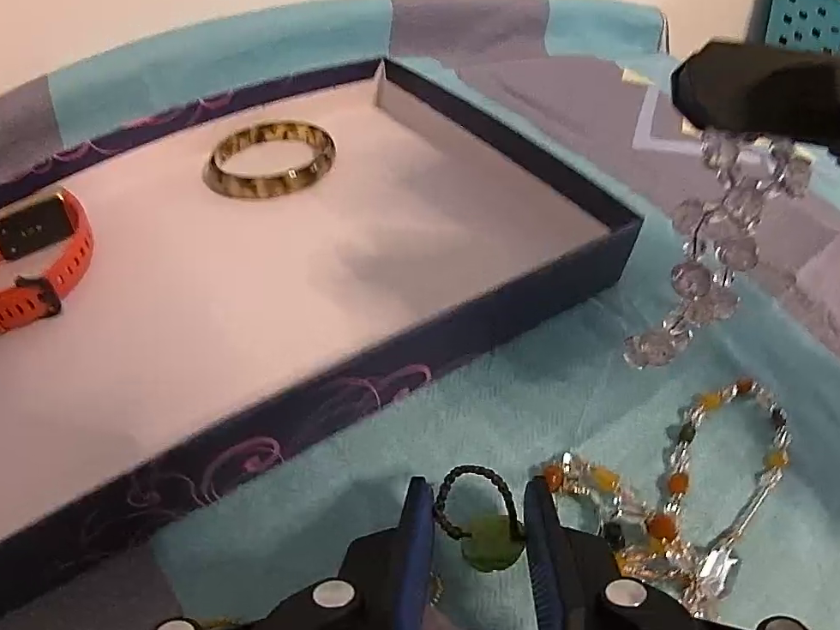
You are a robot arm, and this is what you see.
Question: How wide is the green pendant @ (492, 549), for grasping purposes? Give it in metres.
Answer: 0.013 m

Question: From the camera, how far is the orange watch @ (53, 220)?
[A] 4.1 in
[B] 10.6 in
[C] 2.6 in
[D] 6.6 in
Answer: [D]

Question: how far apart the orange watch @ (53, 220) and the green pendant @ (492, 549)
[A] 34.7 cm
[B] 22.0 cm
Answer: [B]

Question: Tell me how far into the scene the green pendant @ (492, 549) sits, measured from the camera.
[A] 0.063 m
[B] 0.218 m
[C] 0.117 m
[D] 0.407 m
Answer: [C]

